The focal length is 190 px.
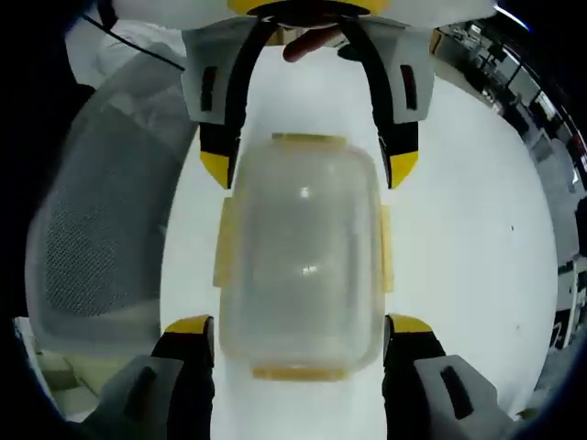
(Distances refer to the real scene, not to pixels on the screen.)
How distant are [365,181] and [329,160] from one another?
5.0 cm

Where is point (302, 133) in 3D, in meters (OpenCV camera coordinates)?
(0.008, -0.124, 0.238)

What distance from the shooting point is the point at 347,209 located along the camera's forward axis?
20.7 centimetres

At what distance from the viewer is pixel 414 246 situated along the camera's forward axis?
0.195m

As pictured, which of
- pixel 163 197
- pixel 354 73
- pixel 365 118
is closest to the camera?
pixel 163 197

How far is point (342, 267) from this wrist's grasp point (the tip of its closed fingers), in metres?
0.073

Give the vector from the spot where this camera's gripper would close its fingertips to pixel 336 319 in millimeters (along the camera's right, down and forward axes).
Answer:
(29, 38, 47)

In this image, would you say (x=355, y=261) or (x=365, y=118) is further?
(x=365, y=118)

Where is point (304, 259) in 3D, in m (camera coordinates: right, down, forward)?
(0.009, 0.034, 0.192)

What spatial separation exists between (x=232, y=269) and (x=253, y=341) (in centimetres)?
7.9

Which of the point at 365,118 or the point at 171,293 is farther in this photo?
the point at 365,118

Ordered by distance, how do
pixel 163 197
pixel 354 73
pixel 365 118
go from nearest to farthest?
pixel 163 197 < pixel 365 118 < pixel 354 73

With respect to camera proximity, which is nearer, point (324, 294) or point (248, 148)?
point (324, 294)

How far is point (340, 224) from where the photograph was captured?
202 millimetres

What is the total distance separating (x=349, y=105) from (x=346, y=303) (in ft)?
0.933

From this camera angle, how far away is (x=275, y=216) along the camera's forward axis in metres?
0.204

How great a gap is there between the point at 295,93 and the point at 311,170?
0.525 ft

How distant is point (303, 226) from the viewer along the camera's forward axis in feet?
0.661

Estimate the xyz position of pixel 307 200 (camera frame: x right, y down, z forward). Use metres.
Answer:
(0.013, -0.028, 0.210)

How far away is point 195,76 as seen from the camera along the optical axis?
63mm

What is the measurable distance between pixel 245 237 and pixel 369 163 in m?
0.174

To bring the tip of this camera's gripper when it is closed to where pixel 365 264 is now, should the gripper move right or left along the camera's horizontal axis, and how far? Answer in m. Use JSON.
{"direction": "right", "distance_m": 0.061}

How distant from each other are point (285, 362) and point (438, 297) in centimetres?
19.1

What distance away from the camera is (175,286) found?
181mm

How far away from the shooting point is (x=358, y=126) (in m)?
0.245

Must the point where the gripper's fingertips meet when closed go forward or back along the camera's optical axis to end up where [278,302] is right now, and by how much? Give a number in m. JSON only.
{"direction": "forward", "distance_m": 0.052}

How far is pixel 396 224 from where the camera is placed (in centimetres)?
20.2
